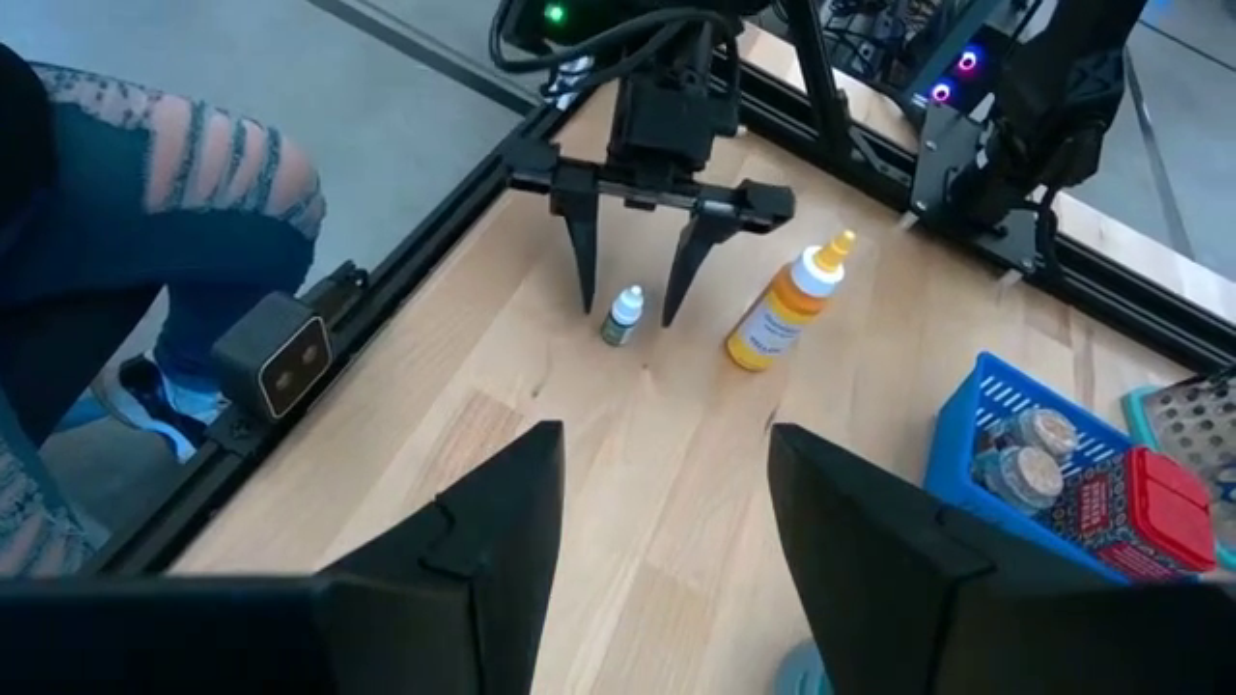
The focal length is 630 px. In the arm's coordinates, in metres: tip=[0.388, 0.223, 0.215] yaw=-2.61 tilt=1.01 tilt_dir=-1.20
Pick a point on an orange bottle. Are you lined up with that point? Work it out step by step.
Orange bottle: at (790, 307)
Spot straight below the gripper: (508, 663)
Gap right in the image ≈ 0.137 m
Gap up in the image ≈ 0.186 m
Image right, in the arm's axes = (cos(yaw), sin(yaw)) = (cos(-2.61), sin(-2.61)) = (-0.862, -0.507)
Image up, in the arm's axes = (-sin(yaw), cos(yaw)) = (0.507, -0.862)
Move = gap right × image right + gap up × image up = 0.137 × (-0.862, -0.507) + 0.186 × (0.507, -0.862) = (-0.024, -0.230) m
Target = tip + move = (0.388, 0.223) + (-0.024, -0.230) = (0.364, -0.007) m
Distance to move = √((-0.024)² + (-0.230)²) = 0.231 m
Lined up (within 0.02 m)? 0.231 ≥ 0.02, so no
